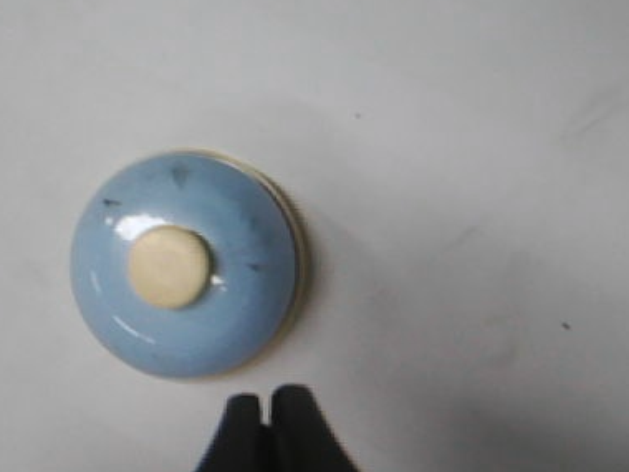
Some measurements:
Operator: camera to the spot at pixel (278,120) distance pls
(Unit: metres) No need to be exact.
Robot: Around 0.23 metres.
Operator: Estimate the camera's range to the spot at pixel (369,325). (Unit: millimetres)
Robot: Around 234 millimetres.
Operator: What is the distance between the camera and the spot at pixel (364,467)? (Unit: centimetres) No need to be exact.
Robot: Around 23 centimetres.
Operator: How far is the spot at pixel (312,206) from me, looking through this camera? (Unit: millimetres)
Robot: Around 234 millimetres.
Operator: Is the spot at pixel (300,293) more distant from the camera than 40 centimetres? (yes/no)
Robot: No.
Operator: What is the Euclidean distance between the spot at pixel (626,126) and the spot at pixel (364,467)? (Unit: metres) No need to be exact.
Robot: Around 0.12 metres.
